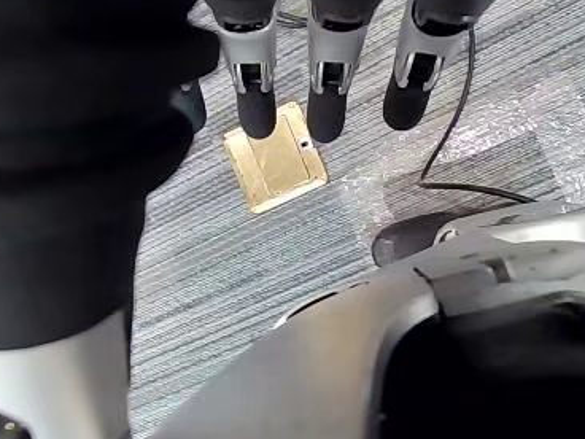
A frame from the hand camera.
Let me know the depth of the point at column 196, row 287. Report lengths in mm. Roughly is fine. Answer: 654 mm.
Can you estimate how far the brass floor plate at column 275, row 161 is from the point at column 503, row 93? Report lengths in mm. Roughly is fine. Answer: 285 mm.
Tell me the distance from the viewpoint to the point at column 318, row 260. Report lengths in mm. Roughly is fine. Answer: 610 mm.
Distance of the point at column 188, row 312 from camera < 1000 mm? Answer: Yes.
